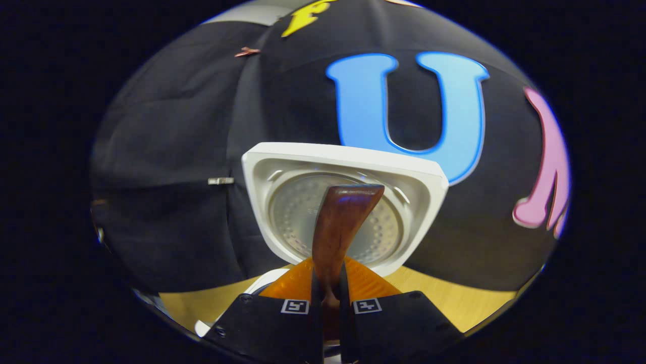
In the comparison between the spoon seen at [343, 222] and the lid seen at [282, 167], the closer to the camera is the spoon.
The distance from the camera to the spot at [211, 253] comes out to 19 in.
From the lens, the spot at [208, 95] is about 19 in away.
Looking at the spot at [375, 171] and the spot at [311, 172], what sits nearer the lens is the spot at [375, 171].
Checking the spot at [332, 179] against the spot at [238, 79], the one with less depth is the spot at [332, 179].
